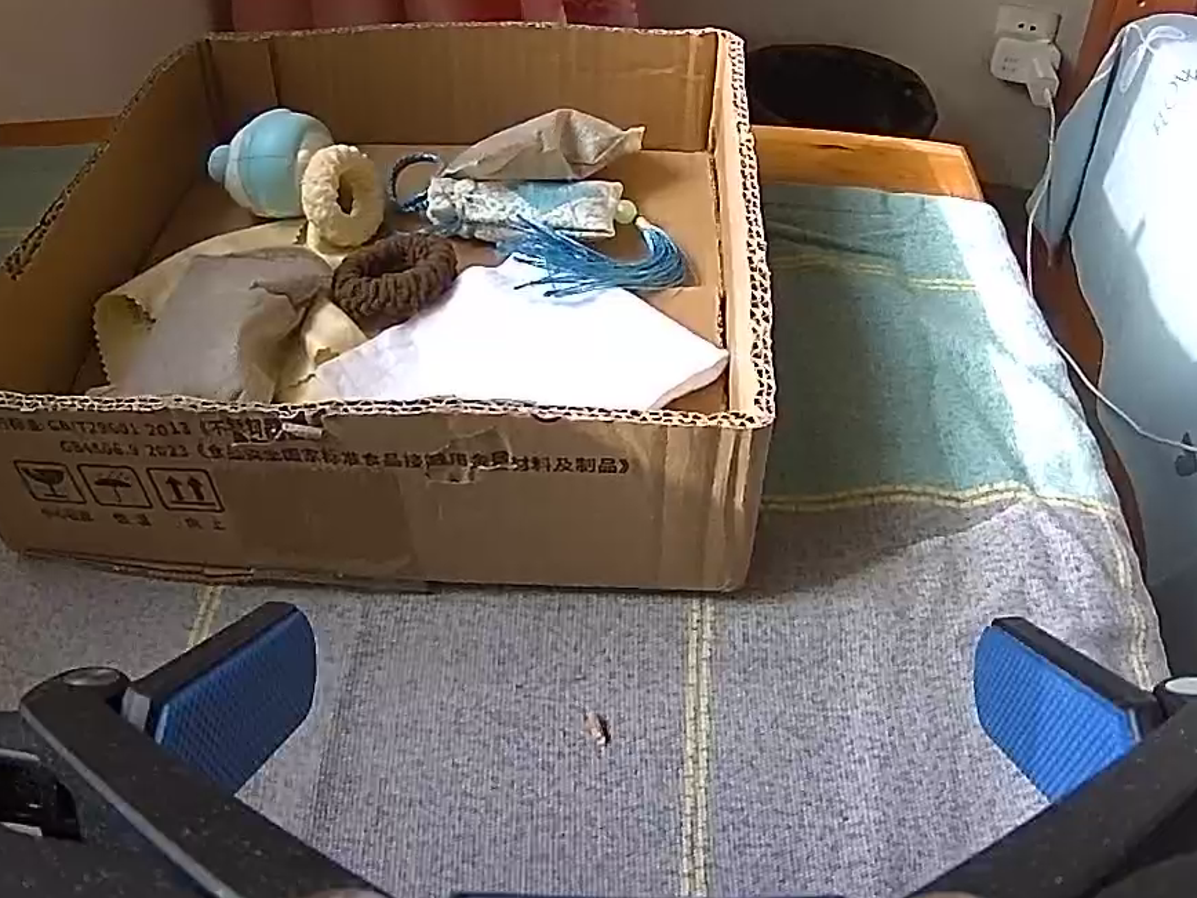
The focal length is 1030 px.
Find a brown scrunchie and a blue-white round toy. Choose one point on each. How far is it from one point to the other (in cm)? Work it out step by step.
Brown scrunchie: pixel (403, 272), depth ≈ 35.5 cm
Blue-white round toy: pixel (272, 146), depth ≈ 38.8 cm
Offset in the image plane ≈ 8.6 cm
Depth offset = 38.8 - 35.5 = 3.3 cm
Distance = √(offset in the image plane² + depth offset²) = √(8.6² + 3.3²) = 9.2 cm
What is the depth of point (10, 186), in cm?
46.0
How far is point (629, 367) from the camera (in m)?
0.341
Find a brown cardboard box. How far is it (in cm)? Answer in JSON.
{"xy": [526, 495], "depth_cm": 27.5}
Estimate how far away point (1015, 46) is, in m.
1.238
